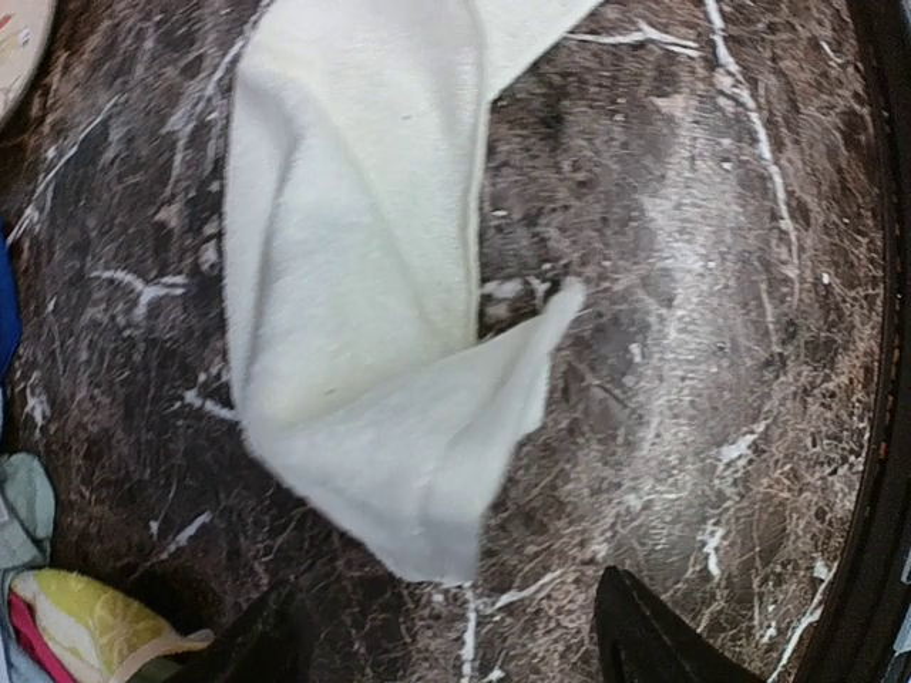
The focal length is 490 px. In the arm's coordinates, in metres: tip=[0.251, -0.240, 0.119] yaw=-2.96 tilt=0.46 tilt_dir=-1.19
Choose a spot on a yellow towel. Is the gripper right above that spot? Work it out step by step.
Yellow towel: pixel (100, 632)
Where the gripper would land: (477, 481)
Offset right in the picture ≈ -0.181 m
Offset up in the picture ≈ -0.084 m
Picture right, in the arm's axes = (cos(yaw), sin(yaw)) = (cos(-2.96), sin(-2.96)) = (-0.984, -0.181)
Picture up, in the arm's axes = (-sin(yaw), cos(yaw)) = (0.181, -0.984)
Move = offset right × picture right + offset up × picture up = -0.181 × (-0.984, -0.181) + (-0.084) × (0.181, -0.984) = (0.163, 0.115) m
Goal = tip + move = (0.251, -0.240) + (0.163, 0.115) = (0.414, -0.125) m
Length of the move = √(0.163² + 0.115²) = 0.199 m
Lined up (within 0.02 m)? 0.199 ≥ 0.02, so no
